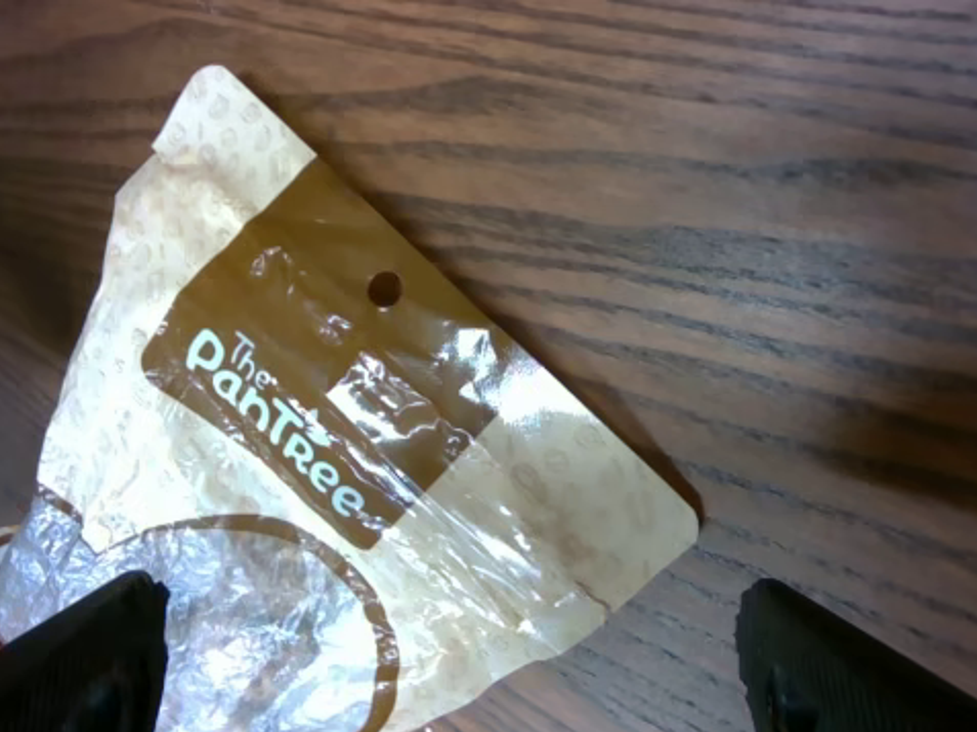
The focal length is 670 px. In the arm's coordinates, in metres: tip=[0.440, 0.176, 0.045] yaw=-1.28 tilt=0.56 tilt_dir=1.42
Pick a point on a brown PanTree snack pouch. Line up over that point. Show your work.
Brown PanTree snack pouch: at (322, 454)
Going straight down, the gripper lands at: (573, 509)
Gap right in the image ≈ -0.053 m
Gap up in the image ≈ 0.007 m
Image right, in the arm's axes = (cos(yaw), sin(yaw)) = (cos(-1.28), sin(-1.28)) = (0.287, -0.958)
Image up, in the arm's axes = (-sin(yaw), cos(yaw)) = (0.958, 0.287)
Move = gap right · image right + gap up · image up = -0.053 · (0.287, -0.958) + 0.007 · (0.958, 0.287) = (-0.009, 0.053) m
Goal = tip + move = (0.440, 0.176) + (-0.009, 0.053) = (0.431, 0.229) m
Length of the move = √((-0.009)² + 0.053²) = 0.054 m
Already lined up (within 0.02 m)? 0.054 ≥ 0.02, so no
